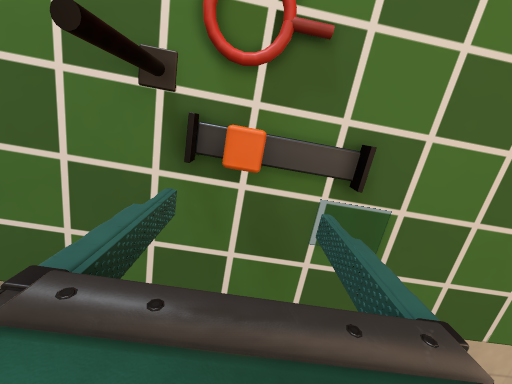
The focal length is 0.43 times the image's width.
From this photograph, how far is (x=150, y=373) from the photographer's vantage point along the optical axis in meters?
0.047

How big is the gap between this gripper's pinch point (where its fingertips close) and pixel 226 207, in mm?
162

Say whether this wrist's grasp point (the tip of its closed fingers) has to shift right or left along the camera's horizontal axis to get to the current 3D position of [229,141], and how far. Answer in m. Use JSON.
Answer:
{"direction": "left", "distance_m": 0.026}

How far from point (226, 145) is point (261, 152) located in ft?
0.147

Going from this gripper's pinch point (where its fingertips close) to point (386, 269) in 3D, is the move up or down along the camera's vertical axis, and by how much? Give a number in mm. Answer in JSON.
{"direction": "down", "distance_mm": 24}

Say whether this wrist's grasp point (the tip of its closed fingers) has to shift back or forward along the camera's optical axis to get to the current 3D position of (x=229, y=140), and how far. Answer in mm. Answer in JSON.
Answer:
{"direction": "forward", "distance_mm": 79}

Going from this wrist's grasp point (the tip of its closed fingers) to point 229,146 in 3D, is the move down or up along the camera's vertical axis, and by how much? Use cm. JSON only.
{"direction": "up", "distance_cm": 7.7}

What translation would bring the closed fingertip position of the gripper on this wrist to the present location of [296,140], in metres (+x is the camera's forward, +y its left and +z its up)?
(0.123, -0.064, 0.094)

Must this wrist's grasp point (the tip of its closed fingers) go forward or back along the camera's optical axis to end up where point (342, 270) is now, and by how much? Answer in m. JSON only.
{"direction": "back", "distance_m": 0.055}

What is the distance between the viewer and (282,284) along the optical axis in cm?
40.8

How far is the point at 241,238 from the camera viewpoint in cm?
38.0

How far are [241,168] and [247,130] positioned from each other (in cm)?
4.8

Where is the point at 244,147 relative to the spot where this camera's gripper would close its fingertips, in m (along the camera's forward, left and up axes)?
(0.082, 0.008, 0.076)

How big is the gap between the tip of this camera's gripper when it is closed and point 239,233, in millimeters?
178

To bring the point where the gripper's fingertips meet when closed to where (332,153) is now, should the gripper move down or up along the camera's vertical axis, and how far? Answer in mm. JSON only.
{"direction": "up", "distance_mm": 76}

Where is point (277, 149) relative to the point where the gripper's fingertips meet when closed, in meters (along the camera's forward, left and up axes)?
(0.125, -0.037, 0.081)

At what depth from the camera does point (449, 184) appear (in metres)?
0.363

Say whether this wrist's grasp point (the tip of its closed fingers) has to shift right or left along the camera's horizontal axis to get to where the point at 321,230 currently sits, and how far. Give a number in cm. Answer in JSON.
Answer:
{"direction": "right", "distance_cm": 6.3}

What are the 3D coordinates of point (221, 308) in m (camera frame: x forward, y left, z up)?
(0.068, 0.010, -0.034)

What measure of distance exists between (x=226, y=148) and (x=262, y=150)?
0.149 ft
